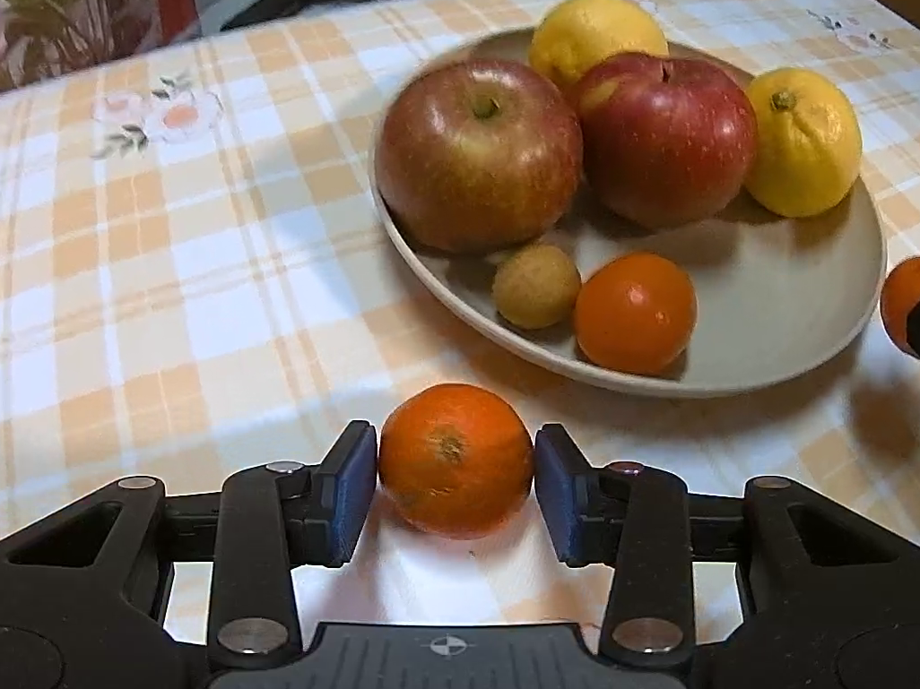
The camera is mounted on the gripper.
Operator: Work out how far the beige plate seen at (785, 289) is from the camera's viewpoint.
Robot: Roughly 226 millimeters
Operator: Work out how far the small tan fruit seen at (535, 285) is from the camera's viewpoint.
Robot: Roughly 195 millimeters
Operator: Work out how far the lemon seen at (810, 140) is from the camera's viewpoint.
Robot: Roughly 205 millimeters
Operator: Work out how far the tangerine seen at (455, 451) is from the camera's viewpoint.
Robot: Roughly 147 millimeters
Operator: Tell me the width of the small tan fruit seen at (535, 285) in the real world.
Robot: Roughly 26 millimeters
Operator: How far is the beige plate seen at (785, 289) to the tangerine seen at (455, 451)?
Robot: Roughly 150 millimeters
